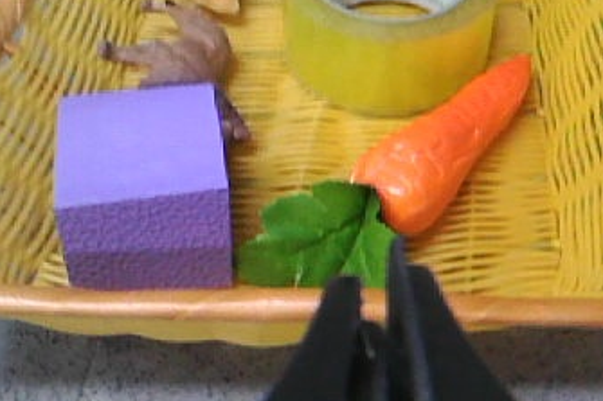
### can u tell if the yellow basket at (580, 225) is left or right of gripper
Right.

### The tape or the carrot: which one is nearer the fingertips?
The carrot.

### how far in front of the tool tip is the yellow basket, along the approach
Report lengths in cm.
About 23 centimetres.

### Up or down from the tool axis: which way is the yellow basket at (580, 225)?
Down.

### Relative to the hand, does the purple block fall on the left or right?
Left.

